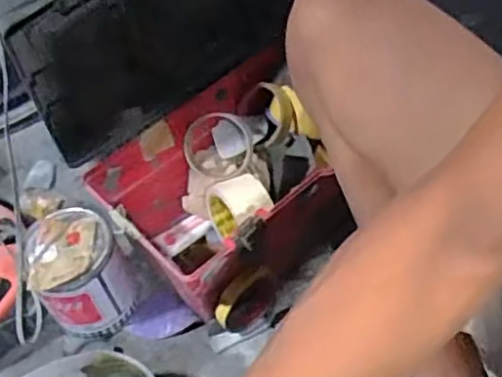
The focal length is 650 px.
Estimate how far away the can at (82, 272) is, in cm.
75.3
